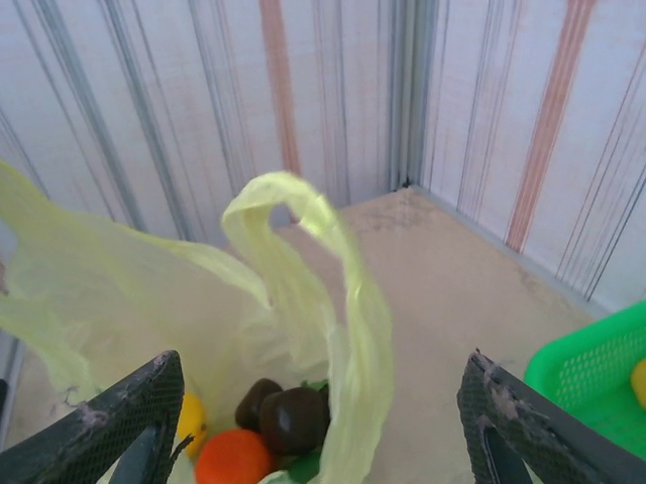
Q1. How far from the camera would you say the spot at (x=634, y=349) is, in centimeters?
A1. 40.3 centimeters

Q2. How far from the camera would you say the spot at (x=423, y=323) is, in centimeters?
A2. 53.2 centimeters

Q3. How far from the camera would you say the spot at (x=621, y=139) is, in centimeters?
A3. 46.4 centimeters

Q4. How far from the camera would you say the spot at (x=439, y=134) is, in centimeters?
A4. 76.1 centimeters

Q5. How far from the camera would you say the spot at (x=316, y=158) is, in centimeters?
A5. 78.4 centimeters

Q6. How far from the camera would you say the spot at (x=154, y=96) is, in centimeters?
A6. 61.0 centimeters

